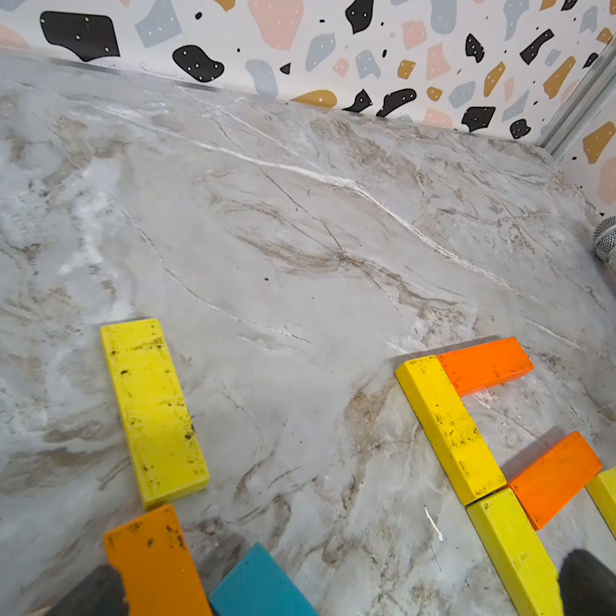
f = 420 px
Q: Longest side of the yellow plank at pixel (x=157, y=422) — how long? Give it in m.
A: 0.090 m
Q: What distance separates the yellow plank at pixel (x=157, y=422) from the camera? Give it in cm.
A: 19.9 cm
